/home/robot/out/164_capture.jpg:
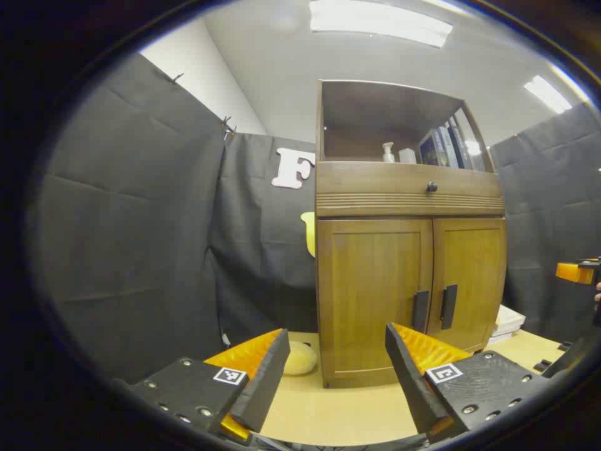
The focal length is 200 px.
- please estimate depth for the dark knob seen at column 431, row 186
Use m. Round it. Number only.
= 0.42
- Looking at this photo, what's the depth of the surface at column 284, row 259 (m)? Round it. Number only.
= 0.97
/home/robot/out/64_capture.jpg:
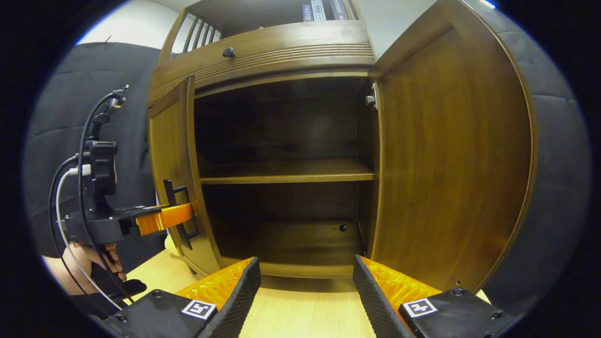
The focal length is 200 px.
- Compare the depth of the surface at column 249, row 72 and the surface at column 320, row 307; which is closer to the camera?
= surface at column 249, row 72
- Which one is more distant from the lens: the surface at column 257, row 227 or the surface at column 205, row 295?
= surface at column 257, row 227
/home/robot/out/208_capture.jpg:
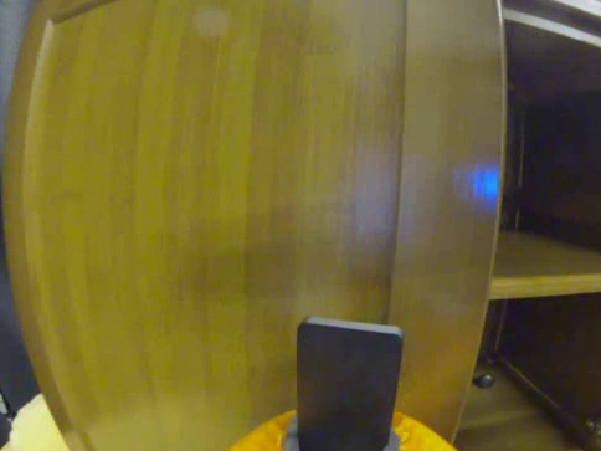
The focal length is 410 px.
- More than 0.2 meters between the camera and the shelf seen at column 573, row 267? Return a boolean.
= True
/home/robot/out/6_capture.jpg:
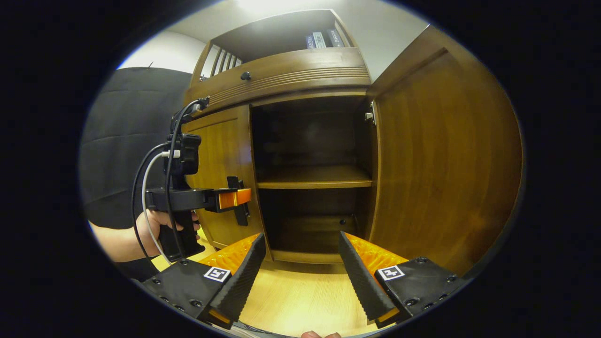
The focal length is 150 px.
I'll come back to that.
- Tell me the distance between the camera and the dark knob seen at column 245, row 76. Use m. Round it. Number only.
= 0.27
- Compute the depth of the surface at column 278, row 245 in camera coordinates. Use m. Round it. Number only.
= 0.46
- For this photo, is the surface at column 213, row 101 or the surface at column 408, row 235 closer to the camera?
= surface at column 408, row 235
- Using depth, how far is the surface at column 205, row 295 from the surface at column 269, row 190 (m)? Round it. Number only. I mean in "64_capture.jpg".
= 0.64
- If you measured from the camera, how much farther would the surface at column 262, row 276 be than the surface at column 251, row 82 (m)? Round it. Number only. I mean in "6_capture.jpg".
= 0.12
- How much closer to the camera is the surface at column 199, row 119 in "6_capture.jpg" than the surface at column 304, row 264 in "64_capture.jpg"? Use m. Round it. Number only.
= 0.11
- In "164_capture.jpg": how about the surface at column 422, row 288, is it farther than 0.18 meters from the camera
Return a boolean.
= True
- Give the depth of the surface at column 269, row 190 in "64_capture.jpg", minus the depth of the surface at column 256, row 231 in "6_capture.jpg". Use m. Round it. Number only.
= 0.34
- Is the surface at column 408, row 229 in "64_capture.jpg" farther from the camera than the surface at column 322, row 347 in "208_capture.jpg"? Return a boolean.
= True
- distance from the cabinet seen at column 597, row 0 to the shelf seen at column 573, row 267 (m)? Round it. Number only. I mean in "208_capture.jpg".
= 0.24
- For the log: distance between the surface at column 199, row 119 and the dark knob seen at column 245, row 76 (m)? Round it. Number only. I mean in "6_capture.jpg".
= 0.19
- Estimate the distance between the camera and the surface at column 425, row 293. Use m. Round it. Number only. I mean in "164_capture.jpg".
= 0.39
